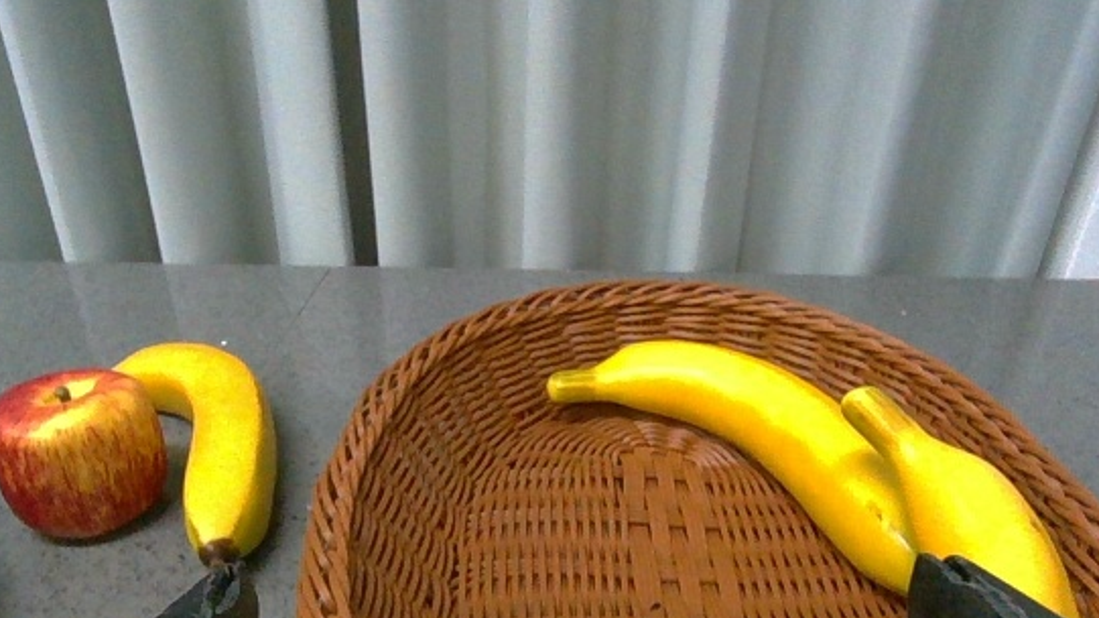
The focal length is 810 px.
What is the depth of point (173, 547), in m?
0.346
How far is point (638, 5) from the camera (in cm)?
55.8
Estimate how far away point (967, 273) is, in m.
0.634
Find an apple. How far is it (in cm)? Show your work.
Location: (74, 438)
Edges: (51, 372), (105, 534)
Size in the image = sqrt((105 - 51)**2 + (534 - 372)**2) = 171 px
True size ~ 7.5 cm
Distance = focal length * true size / size in the image = 810 * 7.5 / 171 = 35.5 cm
